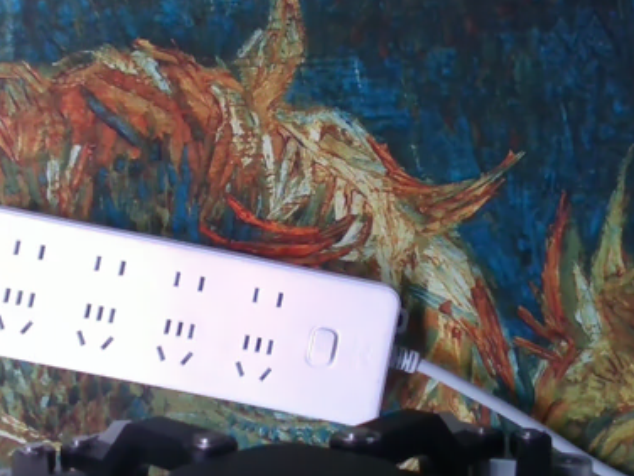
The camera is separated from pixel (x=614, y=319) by 17 inches.
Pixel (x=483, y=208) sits 17 inches from the camera.
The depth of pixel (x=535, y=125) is 17 inches.
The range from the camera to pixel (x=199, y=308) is 16 inches.
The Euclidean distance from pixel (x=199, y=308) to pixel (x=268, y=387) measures 2 inches.
